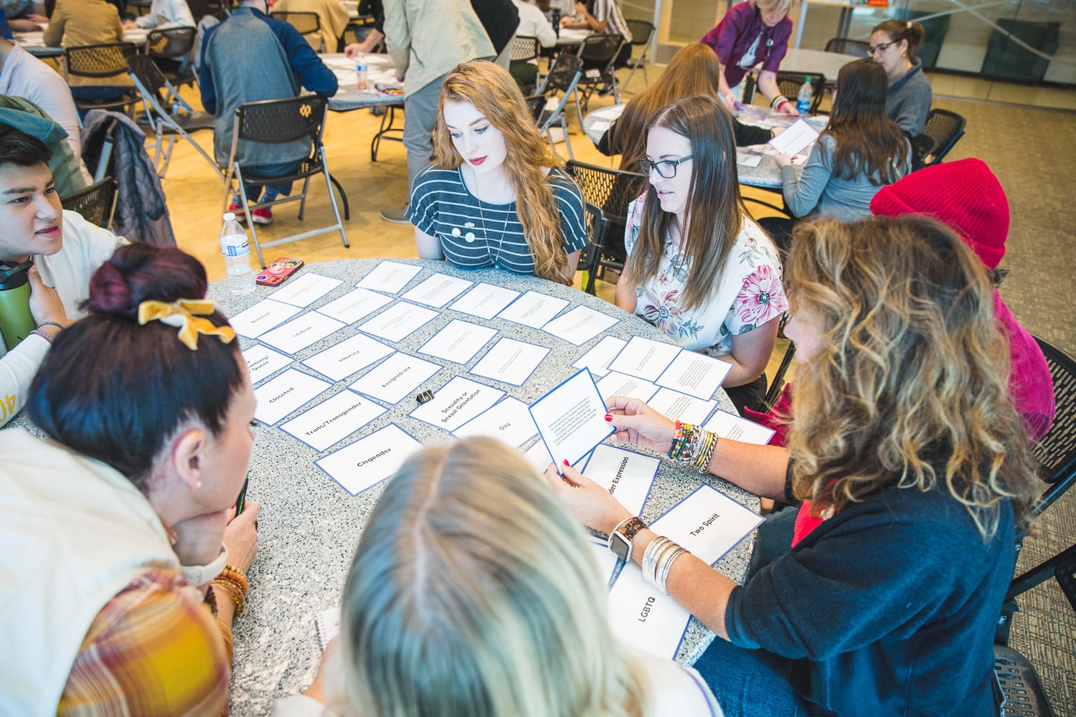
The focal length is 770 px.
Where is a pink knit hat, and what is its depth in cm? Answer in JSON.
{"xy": [955, 203], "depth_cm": 118.9}
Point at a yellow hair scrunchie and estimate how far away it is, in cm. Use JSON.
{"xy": [185, 320], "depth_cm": 79.4}
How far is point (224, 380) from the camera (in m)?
0.82
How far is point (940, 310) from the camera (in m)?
0.83
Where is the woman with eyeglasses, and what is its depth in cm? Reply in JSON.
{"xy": [701, 249], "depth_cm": 148.2}
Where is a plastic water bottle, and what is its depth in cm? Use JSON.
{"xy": [237, 256], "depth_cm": 150.2}
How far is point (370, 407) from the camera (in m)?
1.23
